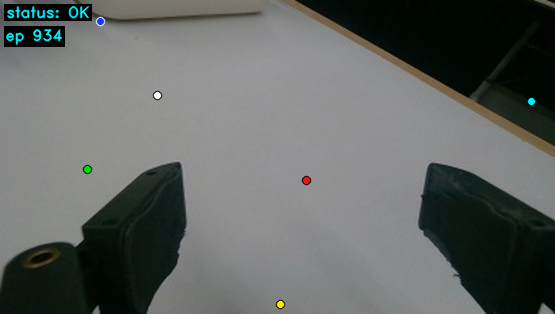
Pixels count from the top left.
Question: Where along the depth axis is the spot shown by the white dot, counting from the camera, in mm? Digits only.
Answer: 235

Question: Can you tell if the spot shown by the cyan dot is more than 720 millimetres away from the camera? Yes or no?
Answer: yes

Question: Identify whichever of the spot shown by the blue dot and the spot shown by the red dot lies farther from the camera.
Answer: spot shown by the blue dot

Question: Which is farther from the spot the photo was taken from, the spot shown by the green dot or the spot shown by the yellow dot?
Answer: spot shown by the green dot

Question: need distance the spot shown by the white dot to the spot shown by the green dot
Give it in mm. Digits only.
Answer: 87

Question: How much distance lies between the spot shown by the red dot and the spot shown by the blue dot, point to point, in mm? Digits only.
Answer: 266

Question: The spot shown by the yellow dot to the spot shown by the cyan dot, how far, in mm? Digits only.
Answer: 1742

